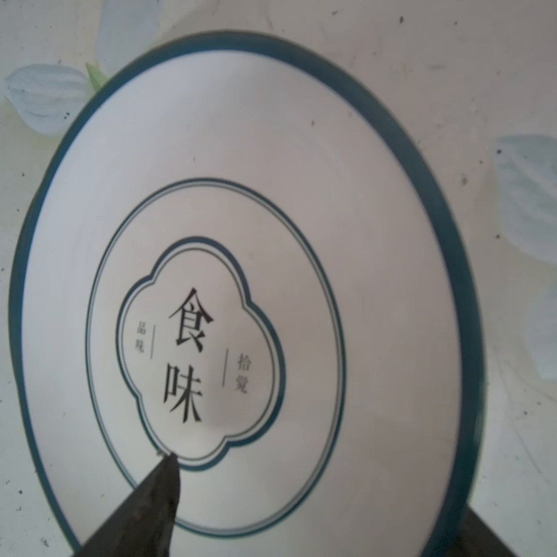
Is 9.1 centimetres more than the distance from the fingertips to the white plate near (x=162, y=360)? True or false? True.
